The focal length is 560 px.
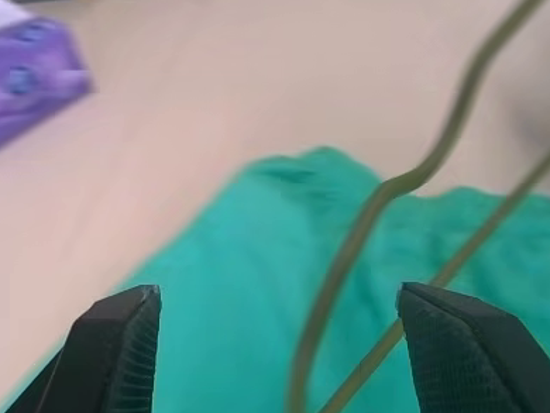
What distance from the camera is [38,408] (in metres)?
0.06

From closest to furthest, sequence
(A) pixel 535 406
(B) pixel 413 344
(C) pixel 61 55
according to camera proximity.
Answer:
(A) pixel 535 406
(B) pixel 413 344
(C) pixel 61 55

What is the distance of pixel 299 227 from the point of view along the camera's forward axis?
0.27m

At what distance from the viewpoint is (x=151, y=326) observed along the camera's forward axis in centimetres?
9.1

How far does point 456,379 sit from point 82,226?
1.002ft

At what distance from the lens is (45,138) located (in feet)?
1.44

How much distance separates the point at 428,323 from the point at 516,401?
1.05 inches

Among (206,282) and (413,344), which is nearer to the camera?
(413,344)

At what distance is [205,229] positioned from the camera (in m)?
0.29

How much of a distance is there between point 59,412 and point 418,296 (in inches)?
2.41

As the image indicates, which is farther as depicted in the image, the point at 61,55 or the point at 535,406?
the point at 61,55

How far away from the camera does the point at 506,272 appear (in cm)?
24.7

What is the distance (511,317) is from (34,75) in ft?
1.45

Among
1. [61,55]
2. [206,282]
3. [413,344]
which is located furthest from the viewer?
[61,55]

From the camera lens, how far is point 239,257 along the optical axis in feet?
0.88

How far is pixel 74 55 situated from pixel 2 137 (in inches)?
3.56

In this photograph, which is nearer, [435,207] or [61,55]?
[435,207]

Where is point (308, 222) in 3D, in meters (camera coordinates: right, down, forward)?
(0.016, 0.008, 0.272)

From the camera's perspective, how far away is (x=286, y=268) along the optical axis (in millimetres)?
253

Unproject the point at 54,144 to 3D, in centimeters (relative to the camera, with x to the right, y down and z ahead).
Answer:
(-17.2, -4.8, 42.9)

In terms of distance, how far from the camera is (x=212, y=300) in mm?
256

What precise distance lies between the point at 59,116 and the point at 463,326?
446 mm

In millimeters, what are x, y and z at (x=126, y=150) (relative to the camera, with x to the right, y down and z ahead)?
(-109, -41, 407)
